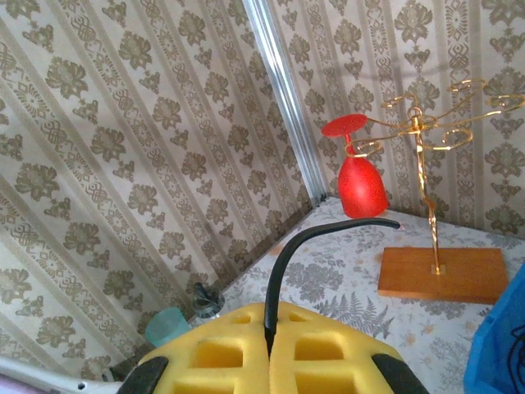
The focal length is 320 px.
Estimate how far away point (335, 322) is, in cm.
7.7
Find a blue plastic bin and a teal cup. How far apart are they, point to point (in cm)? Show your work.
Blue plastic bin: at (487, 377), depth ≈ 42.4 cm
Teal cup: at (168, 324), depth ≈ 62.4 cm
Offset in the image plane ≈ 48.7 cm
Depth offset = 62.4 − 42.4 = 20.0 cm
Distance = √(offset in the image plane² + depth offset²) = √(48.7² + 20.0²) = 52.6 cm
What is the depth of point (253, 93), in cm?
82.8
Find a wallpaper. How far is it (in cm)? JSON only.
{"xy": [150, 178], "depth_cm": 70.3}
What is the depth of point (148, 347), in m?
0.771
